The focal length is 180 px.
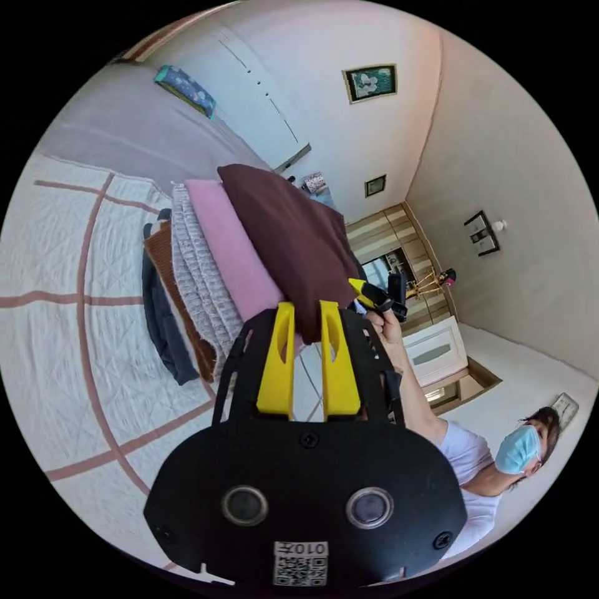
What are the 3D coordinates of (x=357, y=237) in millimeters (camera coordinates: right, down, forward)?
(1551, -1889, 4440)

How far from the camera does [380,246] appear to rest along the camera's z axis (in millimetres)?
4255

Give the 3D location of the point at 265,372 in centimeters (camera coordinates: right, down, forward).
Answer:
(-1.6, 3.0, 7.5)

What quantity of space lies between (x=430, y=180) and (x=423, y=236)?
5.547 feet

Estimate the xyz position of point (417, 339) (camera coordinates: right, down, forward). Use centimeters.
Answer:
(196.7, 55.1, 254.4)

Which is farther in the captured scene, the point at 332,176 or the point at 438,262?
the point at 438,262

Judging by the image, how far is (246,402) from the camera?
0.207ft

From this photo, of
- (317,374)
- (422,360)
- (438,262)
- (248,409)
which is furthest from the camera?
(438,262)

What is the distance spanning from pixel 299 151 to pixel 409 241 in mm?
3779

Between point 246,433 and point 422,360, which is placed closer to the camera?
point 246,433

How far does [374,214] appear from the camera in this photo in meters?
4.178

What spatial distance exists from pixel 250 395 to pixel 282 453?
0.029 meters

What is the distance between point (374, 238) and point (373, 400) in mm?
5016

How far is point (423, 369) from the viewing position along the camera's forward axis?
2.479 metres

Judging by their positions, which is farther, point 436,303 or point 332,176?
point 436,303

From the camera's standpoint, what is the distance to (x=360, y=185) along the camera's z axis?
263.5 cm

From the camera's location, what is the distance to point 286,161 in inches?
64.68

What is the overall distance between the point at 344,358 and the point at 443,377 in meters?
3.611

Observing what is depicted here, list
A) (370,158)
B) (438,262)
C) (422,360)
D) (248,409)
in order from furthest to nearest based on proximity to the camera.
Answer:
(438,262), (422,360), (370,158), (248,409)

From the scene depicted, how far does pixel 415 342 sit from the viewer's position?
2.551m

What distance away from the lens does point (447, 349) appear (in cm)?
229.9

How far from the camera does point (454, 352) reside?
7.346 ft

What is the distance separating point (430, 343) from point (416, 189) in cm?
333.8
